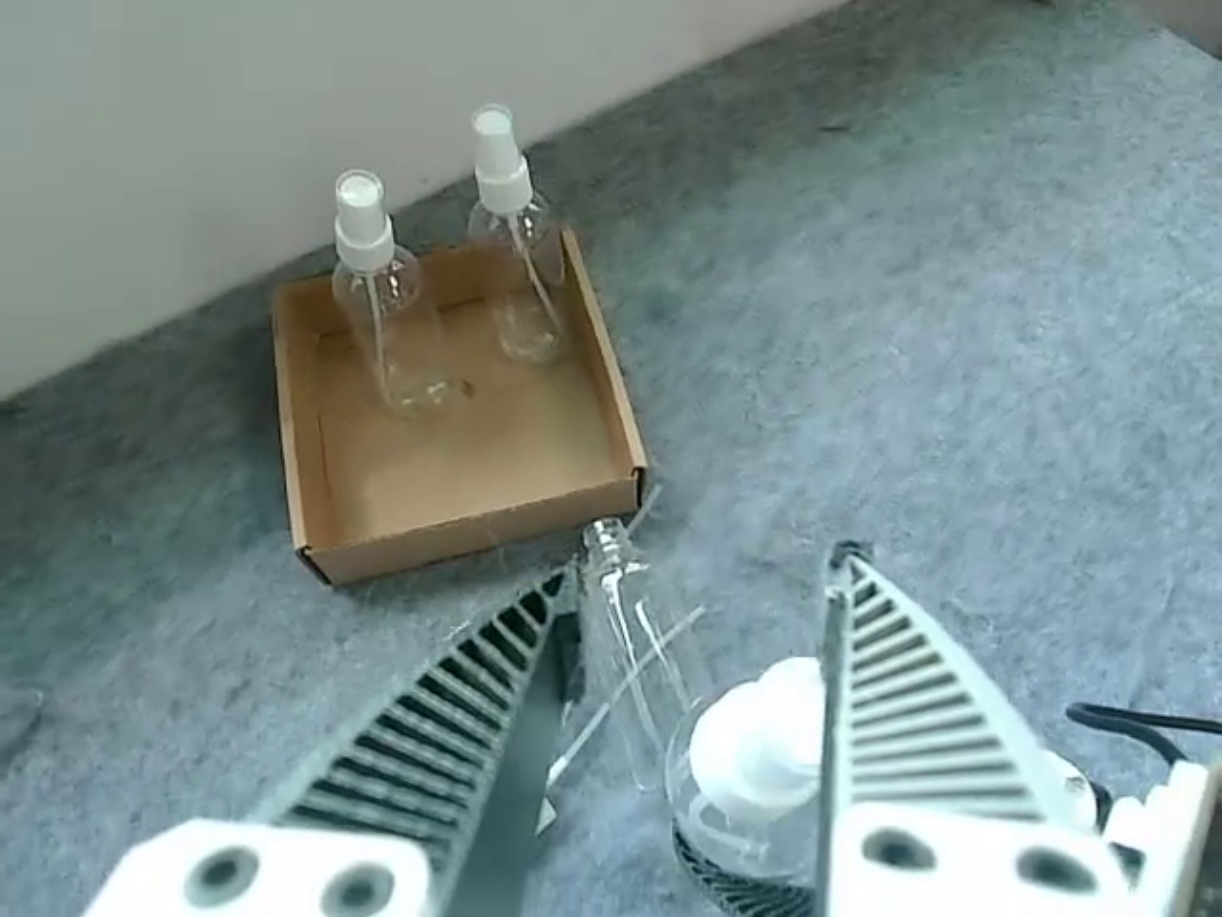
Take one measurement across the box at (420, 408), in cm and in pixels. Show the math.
Physical span ≈ 15.5 cm
Endpoints: (282, 442), (616, 361)
Span in pixels = √((616 − 282)² + (442 − 361)²) = 344 px
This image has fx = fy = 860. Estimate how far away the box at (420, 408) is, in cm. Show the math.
Depth = focal length × physical span / span in pixels = 860 × 15.5 / 344 = 38.8 cm
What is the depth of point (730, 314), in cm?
46.6
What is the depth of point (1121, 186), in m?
0.501
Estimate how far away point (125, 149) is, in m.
0.401
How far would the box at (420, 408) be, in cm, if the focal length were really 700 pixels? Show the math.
Depth = focal length × physical span / span in pixels = 700 × 15.5 / 344 = 31.5 cm
